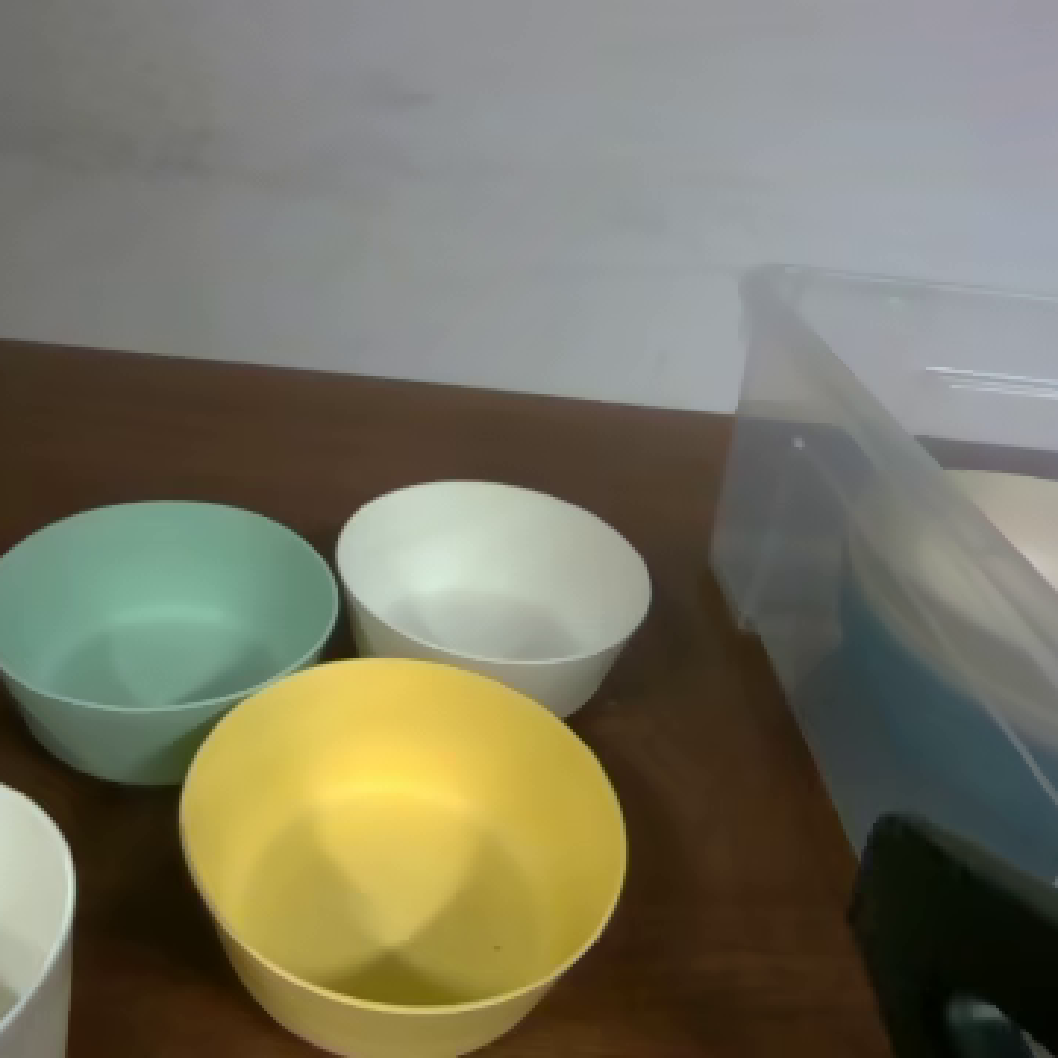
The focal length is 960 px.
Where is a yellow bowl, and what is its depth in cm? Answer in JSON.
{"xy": [398, 803], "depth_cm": 30.7}
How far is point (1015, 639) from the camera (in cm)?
22.3
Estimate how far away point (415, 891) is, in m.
0.28
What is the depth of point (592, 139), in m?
0.54
